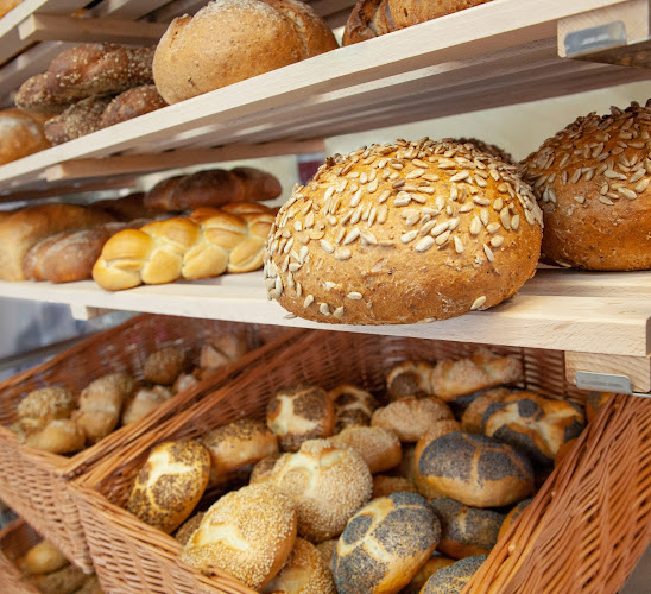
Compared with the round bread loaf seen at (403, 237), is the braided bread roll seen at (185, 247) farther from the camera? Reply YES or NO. YES.
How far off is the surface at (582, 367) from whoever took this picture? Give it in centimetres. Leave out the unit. 65.0
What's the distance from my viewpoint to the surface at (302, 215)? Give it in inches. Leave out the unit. 28.1
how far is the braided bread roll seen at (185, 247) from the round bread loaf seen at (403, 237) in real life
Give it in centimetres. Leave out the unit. 38.8
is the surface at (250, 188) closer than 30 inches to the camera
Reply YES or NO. NO.
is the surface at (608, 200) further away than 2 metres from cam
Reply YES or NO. NO.
